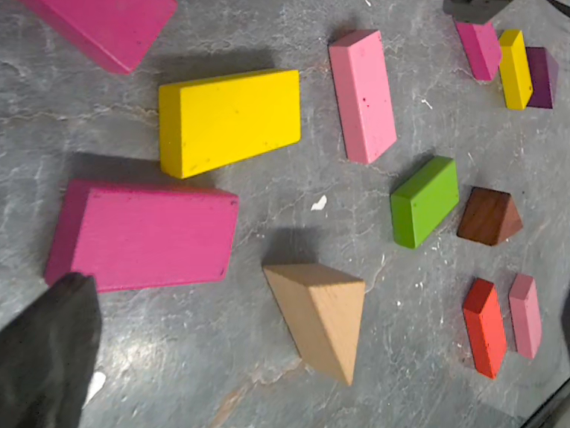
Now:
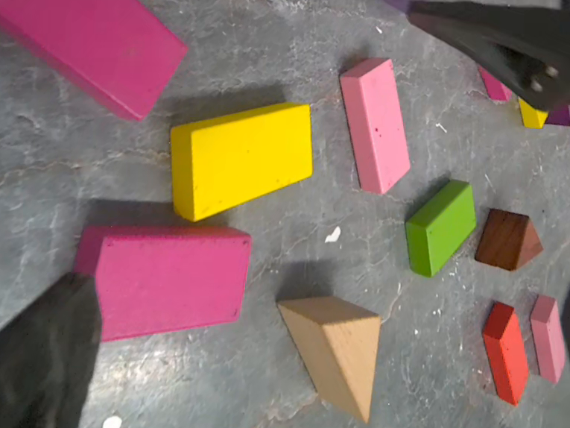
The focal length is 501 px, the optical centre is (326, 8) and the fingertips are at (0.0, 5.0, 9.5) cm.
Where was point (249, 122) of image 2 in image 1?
[238, 83]
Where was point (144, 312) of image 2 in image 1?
[129, 266]
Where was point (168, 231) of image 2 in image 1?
[155, 187]
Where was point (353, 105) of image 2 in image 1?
[341, 75]
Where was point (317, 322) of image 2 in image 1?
[304, 284]
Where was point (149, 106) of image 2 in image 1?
[137, 60]
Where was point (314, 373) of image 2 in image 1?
[298, 338]
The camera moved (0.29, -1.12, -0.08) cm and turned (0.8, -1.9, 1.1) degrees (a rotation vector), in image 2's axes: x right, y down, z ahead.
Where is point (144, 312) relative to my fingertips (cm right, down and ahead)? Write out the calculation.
Same point in image 1: (129, 266)
Lens distortion: small, but non-square pixels can throw off triangulation
Depth ≈ 15.9 cm
Right of the camera ≈ -5.8 cm
Down from the camera ≈ 9.0 cm
Offset = (right, down, depth) - fingertips = (-5.8, 9.0, 15.9) - (0.0, 5.0, 9.5) = (-5.8, 4.0, 6.4) cm
Would closing now pinch that exact spot? no
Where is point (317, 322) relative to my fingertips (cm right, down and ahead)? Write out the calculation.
Same point in image 1: (304, 284)
Lens distortion: small, but non-square pixels can throw off triangulation
Depth ≈ 20.4 cm
Right of the camera ≈ -0.4 cm
Down from the camera ≈ 12.0 cm
Offset = (right, down, depth) - fingertips = (-0.4, 12.0, 20.4) - (0.0, 5.0, 9.5) = (-0.4, 7.0, 10.9) cm
Would closing now pinch that exact spot? no
